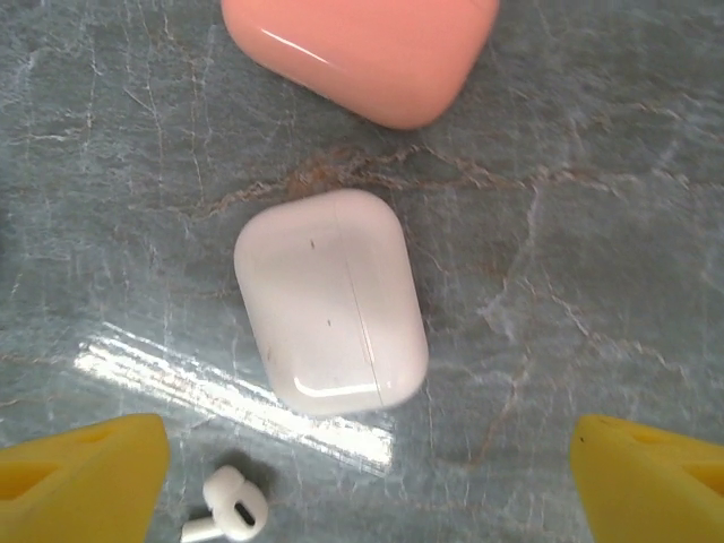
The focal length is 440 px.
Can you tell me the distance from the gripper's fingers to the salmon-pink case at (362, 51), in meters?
~0.083 meters

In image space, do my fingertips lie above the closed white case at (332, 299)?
no

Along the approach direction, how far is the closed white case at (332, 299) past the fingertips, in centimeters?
~2.6 centimeters

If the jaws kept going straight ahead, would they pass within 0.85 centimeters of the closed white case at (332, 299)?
no

